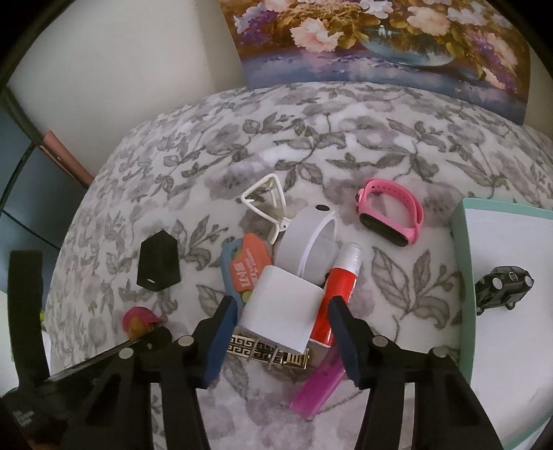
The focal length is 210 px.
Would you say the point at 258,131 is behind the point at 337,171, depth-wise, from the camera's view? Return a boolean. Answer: True
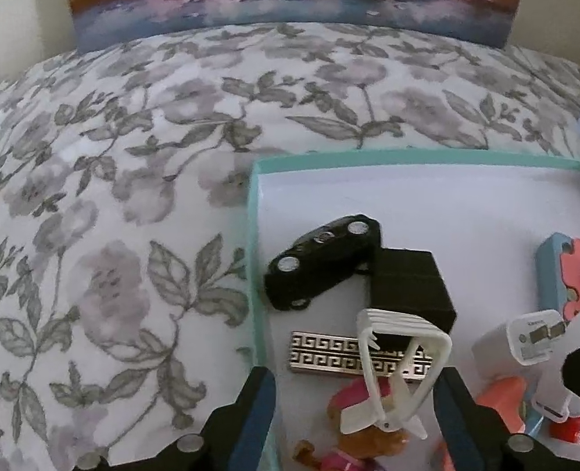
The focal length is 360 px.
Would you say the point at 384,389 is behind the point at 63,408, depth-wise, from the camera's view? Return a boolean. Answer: False
